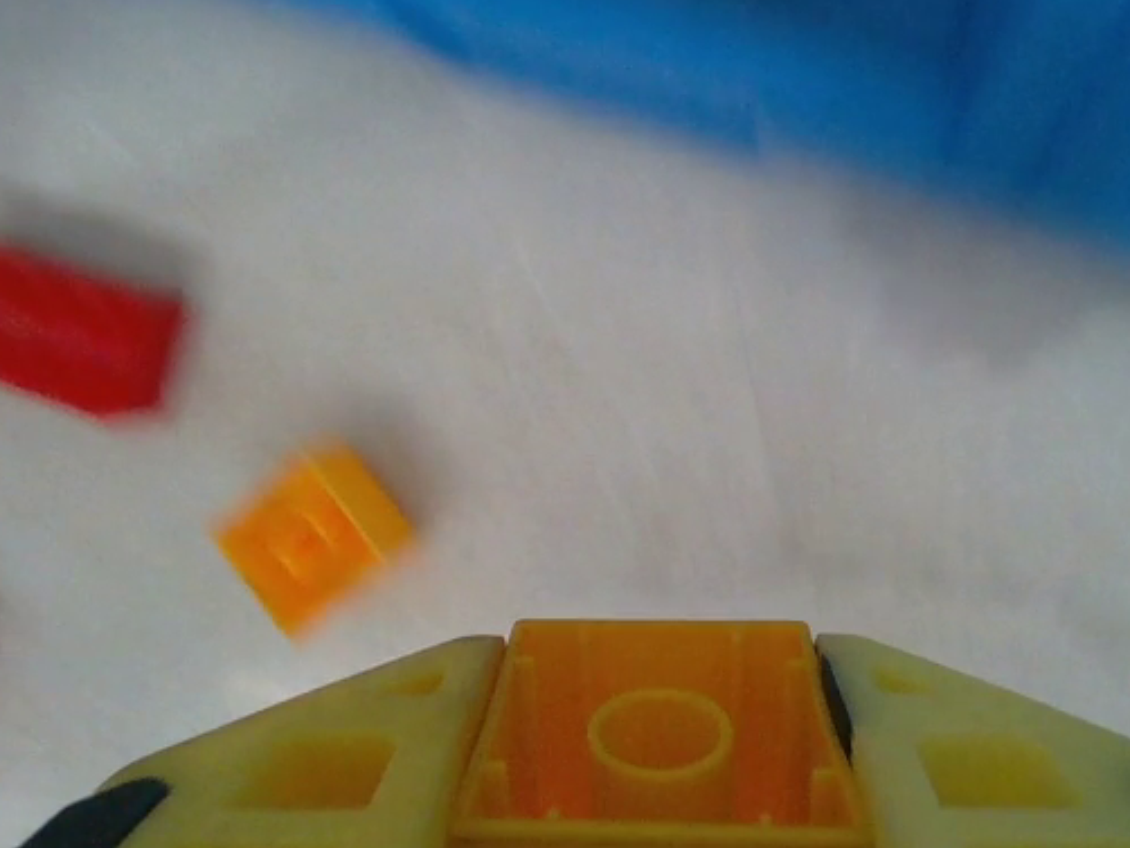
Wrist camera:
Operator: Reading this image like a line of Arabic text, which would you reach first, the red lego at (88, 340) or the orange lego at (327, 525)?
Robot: the orange lego
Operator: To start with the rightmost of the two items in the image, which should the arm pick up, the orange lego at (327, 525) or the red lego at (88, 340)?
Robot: the orange lego
